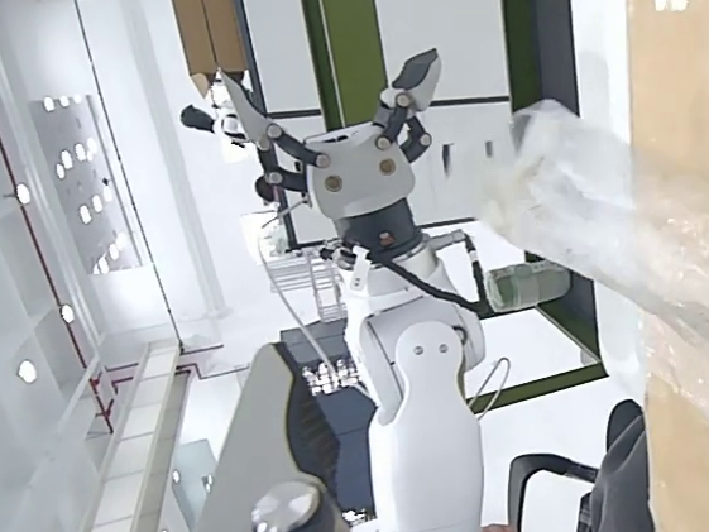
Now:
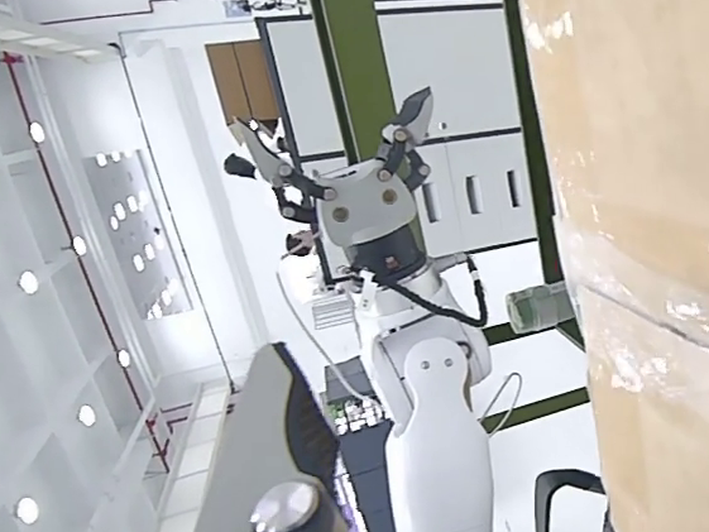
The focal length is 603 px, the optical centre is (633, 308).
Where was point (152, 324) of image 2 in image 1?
[98, 279]
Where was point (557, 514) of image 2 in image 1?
[531, 499]
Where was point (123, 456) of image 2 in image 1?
[64, 415]
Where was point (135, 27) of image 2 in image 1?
out of view
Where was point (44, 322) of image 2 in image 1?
out of view
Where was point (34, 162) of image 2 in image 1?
out of view
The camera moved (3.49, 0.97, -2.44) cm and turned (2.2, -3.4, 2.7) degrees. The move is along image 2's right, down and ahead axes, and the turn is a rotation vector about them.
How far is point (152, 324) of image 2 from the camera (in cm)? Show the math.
Match in image 1: (98, 279)
Lens distortion: too large to triangulate
Depth by eye ~ 583.4 cm
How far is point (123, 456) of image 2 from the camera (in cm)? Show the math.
Match in image 1: (64, 415)
Lens distortion: too large to triangulate
Depth by eye ~ 570.3 cm
